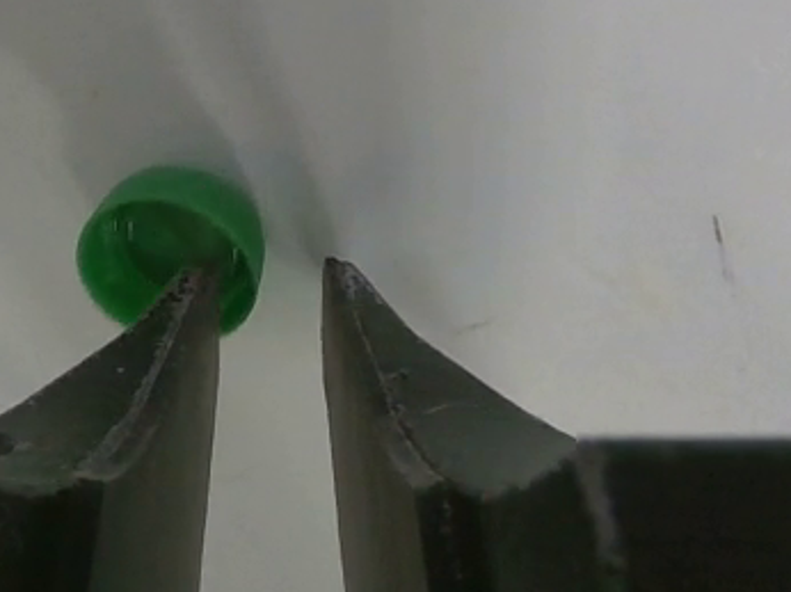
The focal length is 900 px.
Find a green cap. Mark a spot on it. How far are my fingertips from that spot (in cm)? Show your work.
Where the fingertips would meet: at (267, 283), depth ~ 14.9 cm
Green cap: at (170, 220), depth ~ 15.2 cm
Forward = object depth - fingertip depth = 15.2 - 14.9 = 0.3 cm
Right of the fingertips ~ -1.7 cm
Down from the fingertips ~ -1.0 cm
Straight-line distance = sqrt(forward**2 + right**2 + down**2) = sqrt(0.3**2 + (-1.7)**2 + (-1.0)**2) = 2.0 cm
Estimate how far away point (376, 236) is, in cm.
14.8
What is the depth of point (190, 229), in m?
0.151
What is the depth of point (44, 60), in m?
0.147
